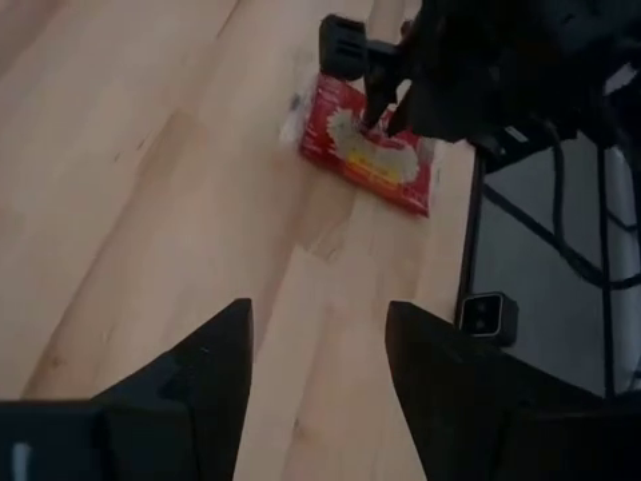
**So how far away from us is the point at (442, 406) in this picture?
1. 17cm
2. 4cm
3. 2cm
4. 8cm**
4. 8cm

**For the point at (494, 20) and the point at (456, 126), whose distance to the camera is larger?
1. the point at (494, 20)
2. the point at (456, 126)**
2. the point at (456, 126)

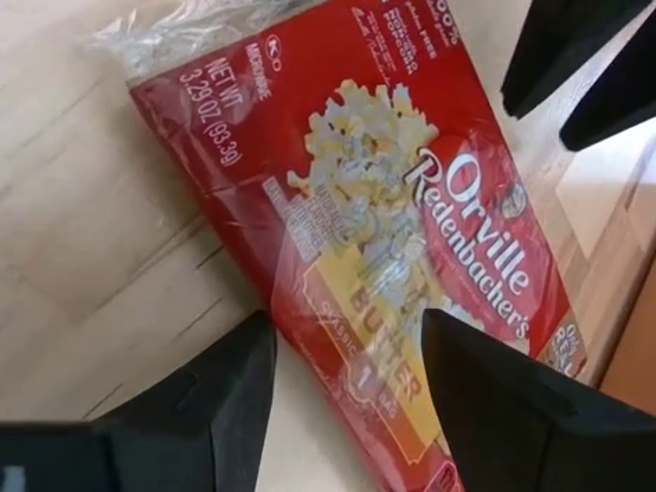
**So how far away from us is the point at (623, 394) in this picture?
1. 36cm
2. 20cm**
2. 20cm

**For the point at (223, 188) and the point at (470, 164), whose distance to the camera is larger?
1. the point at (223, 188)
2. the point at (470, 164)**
2. the point at (470, 164)

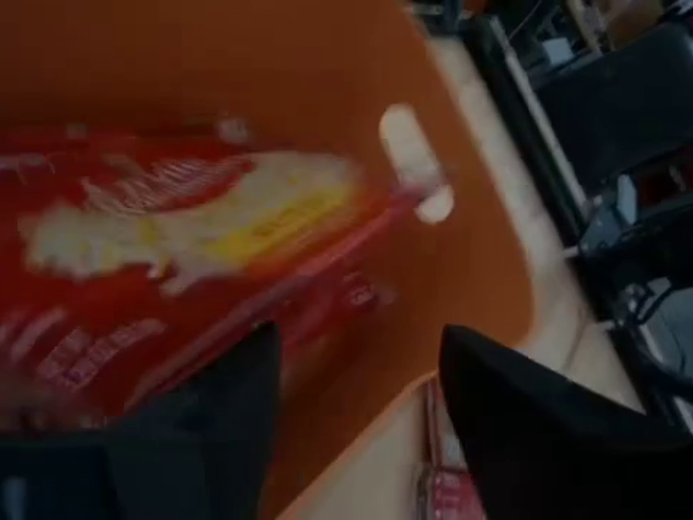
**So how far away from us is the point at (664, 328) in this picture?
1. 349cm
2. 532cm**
1. 349cm

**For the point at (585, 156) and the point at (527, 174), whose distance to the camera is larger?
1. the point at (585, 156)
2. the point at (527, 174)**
1. the point at (585, 156)

